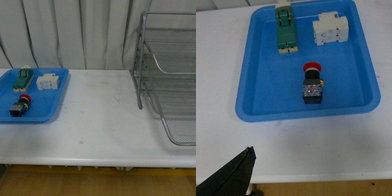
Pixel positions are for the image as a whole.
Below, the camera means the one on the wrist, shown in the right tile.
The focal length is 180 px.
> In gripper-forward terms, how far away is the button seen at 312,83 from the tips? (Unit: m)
0.241m
